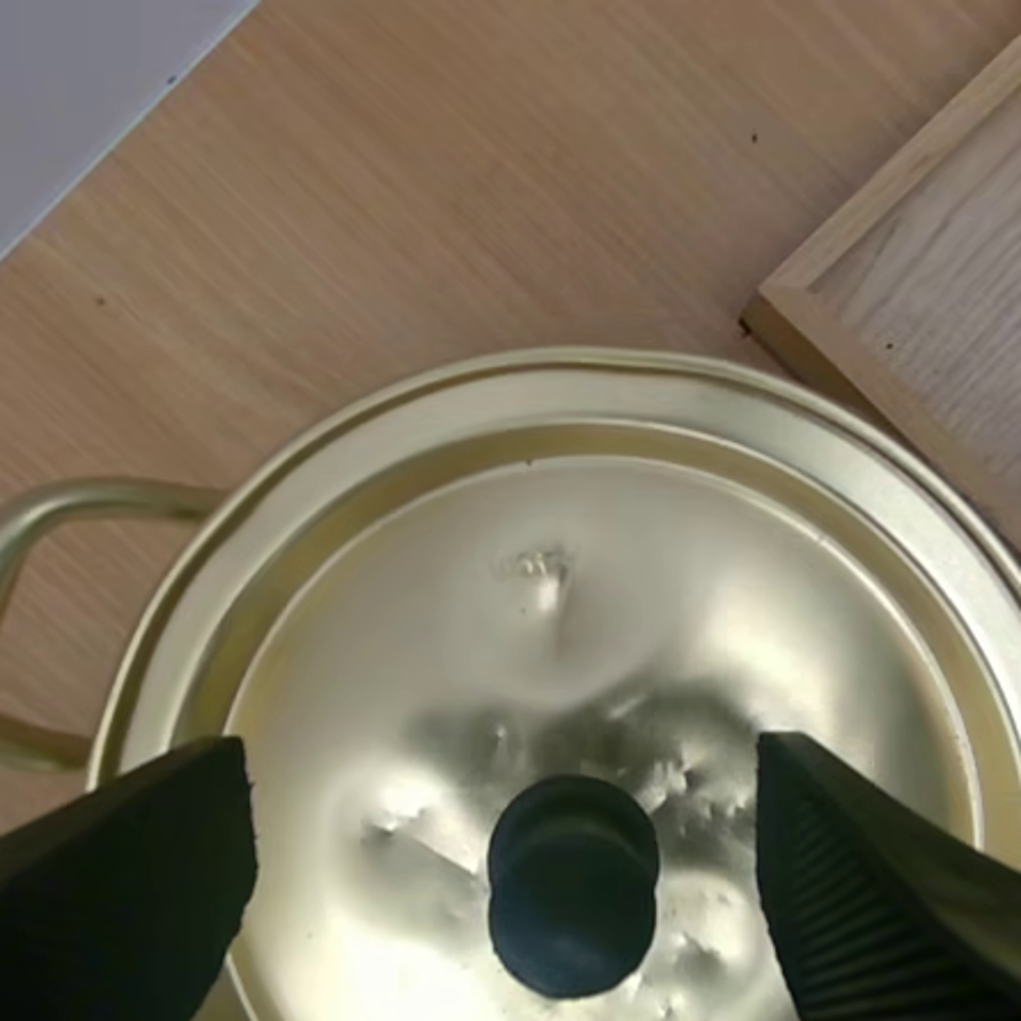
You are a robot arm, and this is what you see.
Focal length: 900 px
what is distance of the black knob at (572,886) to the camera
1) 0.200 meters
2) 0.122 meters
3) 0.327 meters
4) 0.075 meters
2) 0.122 meters
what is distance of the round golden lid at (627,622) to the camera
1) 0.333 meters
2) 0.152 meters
2) 0.152 meters
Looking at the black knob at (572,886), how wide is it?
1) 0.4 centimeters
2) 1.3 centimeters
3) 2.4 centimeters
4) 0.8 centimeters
3) 2.4 centimeters
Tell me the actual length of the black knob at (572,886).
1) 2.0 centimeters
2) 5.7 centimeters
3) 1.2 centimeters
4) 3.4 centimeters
4) 3.4 centimeters
